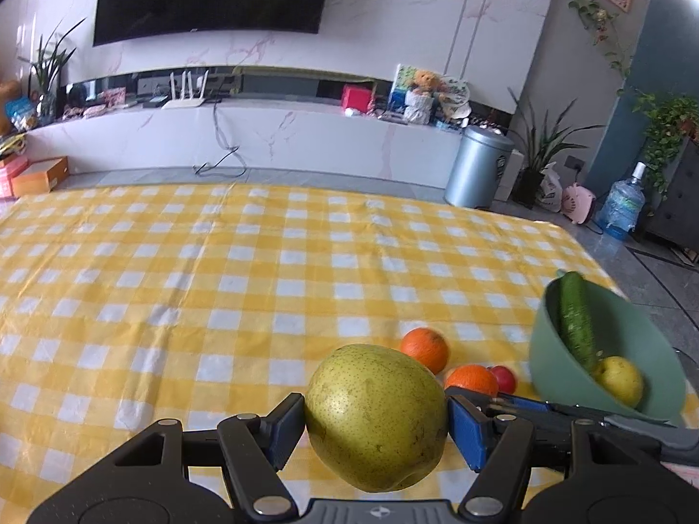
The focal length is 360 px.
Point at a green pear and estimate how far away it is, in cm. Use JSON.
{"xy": [378, 413], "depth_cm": 12.3}
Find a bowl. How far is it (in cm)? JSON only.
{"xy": [547, 350], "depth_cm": 29.4}
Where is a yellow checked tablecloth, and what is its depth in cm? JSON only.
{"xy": [233, 283], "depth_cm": 36.4}
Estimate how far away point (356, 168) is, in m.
1.704
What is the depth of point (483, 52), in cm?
155.1
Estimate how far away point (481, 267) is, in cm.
49.6
